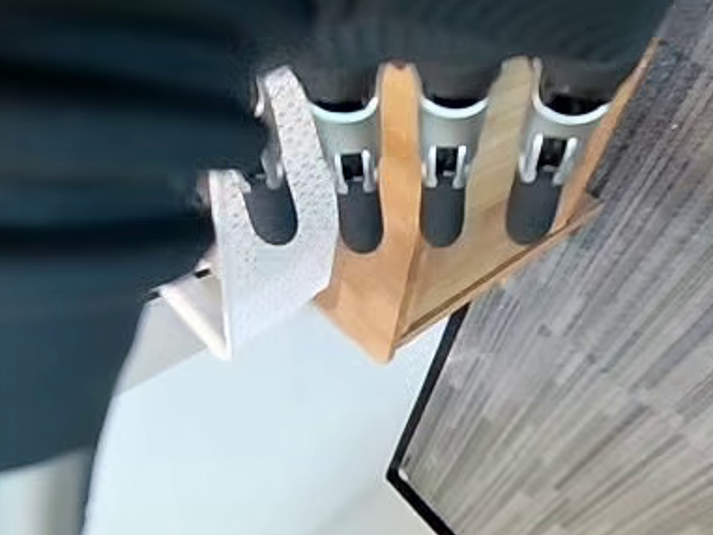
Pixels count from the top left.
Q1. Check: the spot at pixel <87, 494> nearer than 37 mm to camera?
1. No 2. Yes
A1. 1

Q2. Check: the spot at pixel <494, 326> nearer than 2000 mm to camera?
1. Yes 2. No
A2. 1

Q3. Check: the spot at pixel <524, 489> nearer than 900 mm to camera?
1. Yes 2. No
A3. 2

